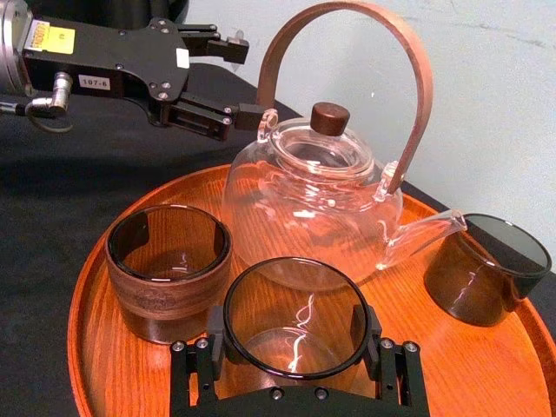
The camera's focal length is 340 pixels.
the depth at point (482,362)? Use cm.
23.3cm or so.
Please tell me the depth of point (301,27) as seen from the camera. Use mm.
229mm.
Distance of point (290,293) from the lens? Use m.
Somewhere near 0.189m.
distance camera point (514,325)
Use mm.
Close to 263mm.
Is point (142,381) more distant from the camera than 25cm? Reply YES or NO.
NO
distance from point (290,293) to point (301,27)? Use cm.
About 17.5cm.
